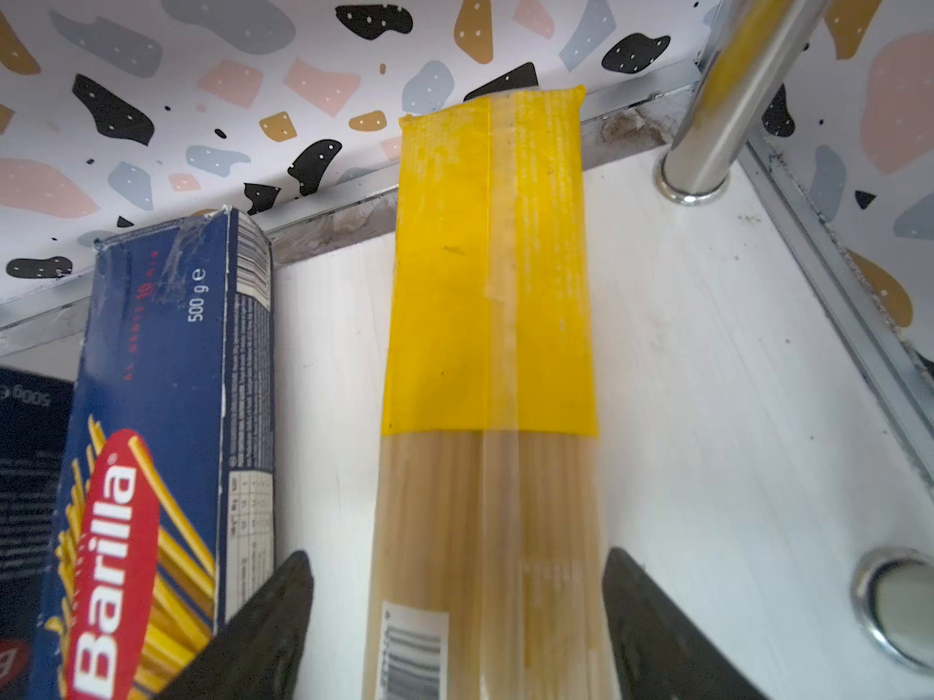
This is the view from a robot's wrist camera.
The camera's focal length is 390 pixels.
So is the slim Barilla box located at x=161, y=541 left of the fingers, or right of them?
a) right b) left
b
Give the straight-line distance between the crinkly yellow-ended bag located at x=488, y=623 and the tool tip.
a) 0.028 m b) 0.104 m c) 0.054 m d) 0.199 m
a
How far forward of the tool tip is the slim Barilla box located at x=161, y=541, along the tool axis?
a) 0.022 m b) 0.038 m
a
